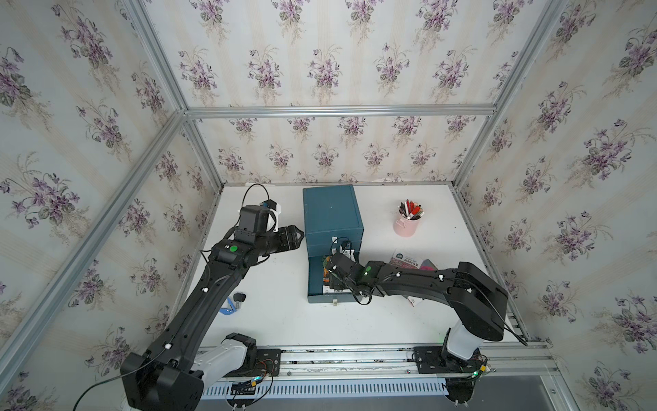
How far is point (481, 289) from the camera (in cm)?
50.0
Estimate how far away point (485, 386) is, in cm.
71.3
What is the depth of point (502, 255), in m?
0.981
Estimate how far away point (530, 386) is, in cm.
72.0
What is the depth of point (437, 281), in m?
0.497
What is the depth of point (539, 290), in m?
0.793
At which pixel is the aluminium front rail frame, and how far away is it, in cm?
(345, 372), 73.6 cm
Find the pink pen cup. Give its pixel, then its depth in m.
(405, 227), 0.973 m
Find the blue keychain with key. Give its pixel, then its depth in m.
(239, 298), 0.843 m
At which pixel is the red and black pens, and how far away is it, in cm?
(408, 209), 100.1 cm
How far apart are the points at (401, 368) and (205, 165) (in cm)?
109.3
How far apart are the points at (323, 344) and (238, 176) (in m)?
0.846
